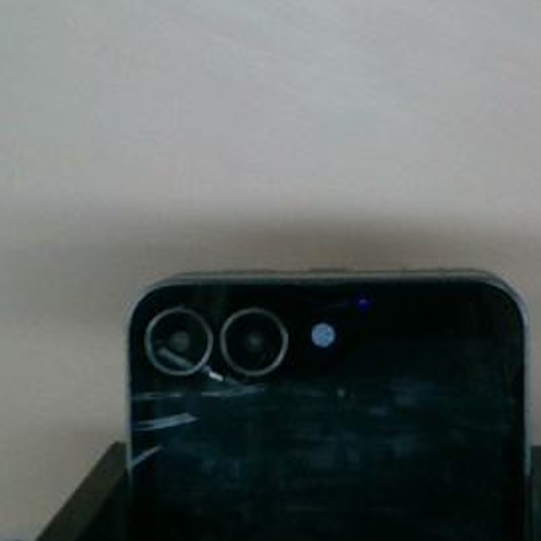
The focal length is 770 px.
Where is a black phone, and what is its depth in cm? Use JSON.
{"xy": [328, 421], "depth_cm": 13.9}
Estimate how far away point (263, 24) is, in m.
0.203
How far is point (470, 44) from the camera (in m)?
0.207
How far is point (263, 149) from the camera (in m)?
0.206
